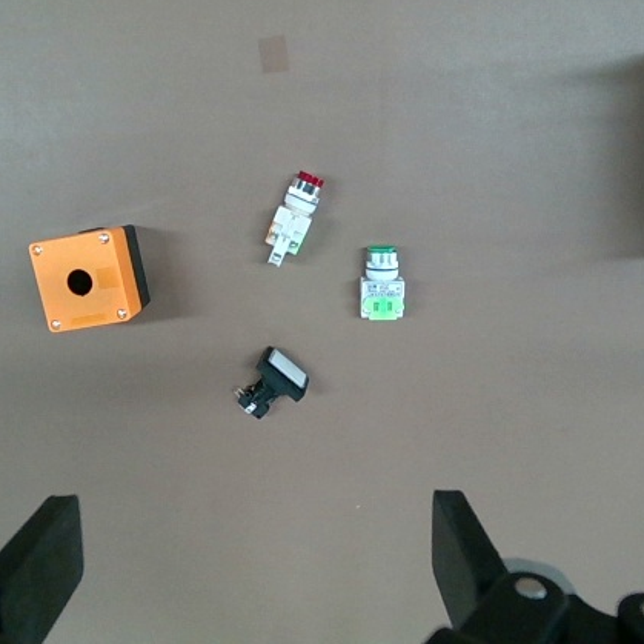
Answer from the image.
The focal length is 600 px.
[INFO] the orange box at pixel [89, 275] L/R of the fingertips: left
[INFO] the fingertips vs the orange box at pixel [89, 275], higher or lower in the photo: lower
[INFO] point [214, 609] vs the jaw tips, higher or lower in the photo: lower
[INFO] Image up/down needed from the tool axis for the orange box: up
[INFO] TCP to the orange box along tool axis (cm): 33
